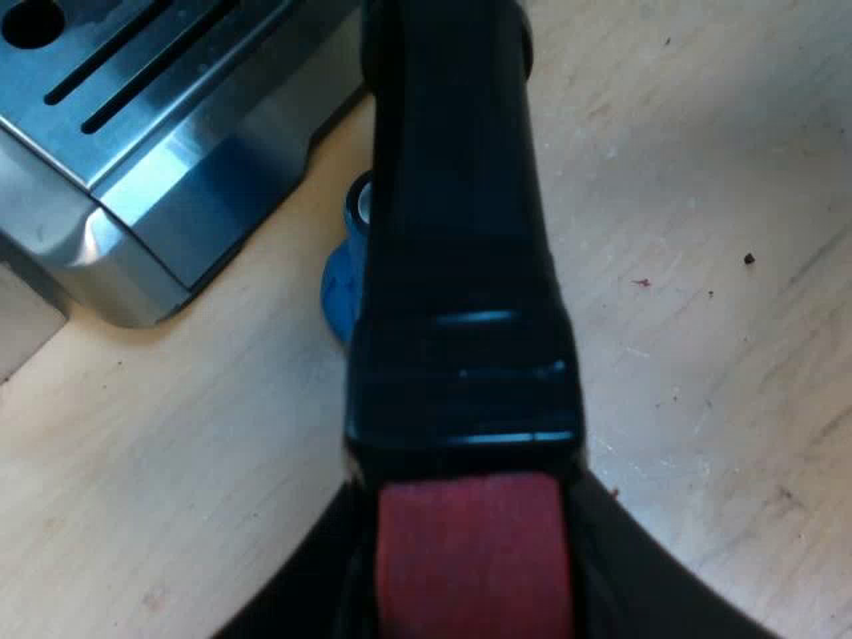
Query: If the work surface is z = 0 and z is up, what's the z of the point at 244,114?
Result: About 51 millimeters.
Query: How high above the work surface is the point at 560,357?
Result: About 175 millimeters.
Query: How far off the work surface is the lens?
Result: About 260 millimeters.
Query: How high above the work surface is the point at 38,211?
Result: About 54 millimeters.
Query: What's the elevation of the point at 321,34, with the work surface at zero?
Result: About 52 millimeters.
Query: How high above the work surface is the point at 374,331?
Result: About 175 millimeters.
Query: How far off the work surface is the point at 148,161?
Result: About 55 millimeters.
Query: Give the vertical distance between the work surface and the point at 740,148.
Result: About 0 millimeters.
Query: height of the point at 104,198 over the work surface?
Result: About 56 millimeters.
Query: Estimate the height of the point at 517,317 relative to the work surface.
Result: About 175 millimeters.
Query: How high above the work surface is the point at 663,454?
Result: About 0 millimeters.
